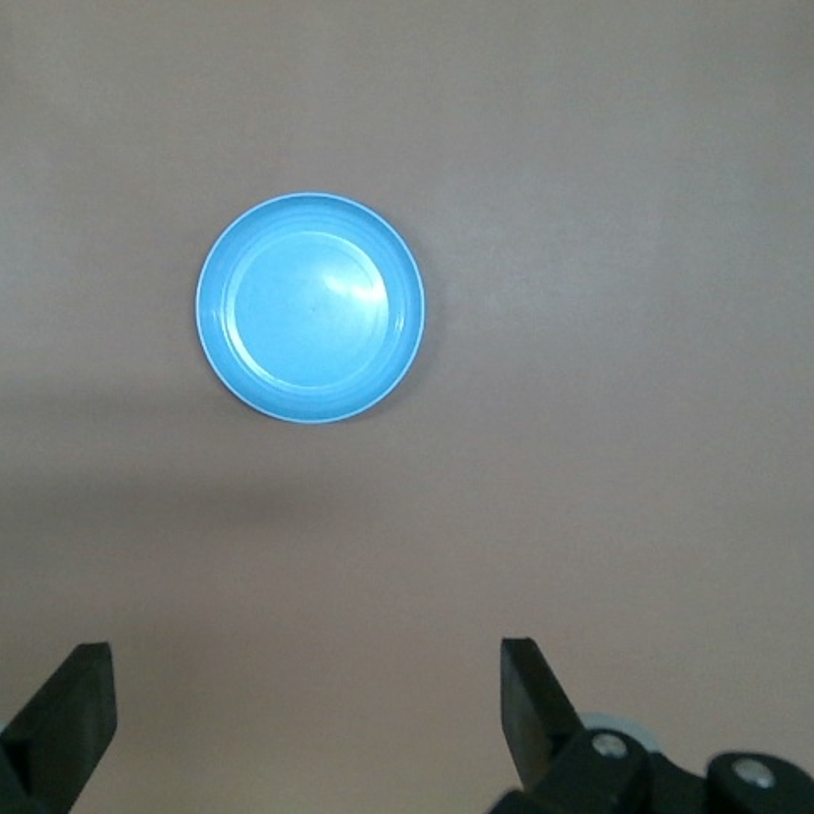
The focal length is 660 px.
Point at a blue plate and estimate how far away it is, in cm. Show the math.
Pixel: (311, 306)
Edge pixels: (195, 308), (424, 308)
Size in the image = 424 - 195 = 229 px
Real size ≈ 19.8 cm
Depth = focal length * real size / size in the image = 660 * 19.8 / 229 = 57.1 cm
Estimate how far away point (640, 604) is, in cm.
62.1
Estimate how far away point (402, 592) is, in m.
0.625
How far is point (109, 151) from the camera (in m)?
0.577
